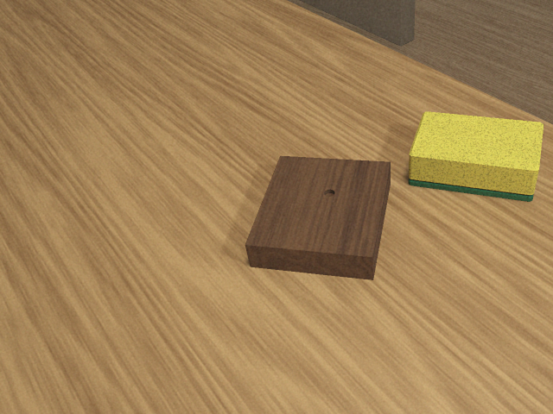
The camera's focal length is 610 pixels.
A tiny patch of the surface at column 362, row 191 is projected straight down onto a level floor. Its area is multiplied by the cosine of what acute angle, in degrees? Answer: 0°
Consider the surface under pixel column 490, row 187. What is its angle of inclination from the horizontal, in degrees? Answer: 86°
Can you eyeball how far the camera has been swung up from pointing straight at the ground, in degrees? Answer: 48°
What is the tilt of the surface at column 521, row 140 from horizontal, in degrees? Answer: 0°
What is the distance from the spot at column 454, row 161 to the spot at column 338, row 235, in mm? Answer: 115 mm
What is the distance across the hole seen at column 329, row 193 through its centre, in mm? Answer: 9 mm
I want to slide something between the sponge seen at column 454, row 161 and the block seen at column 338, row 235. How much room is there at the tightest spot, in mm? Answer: 15 mm
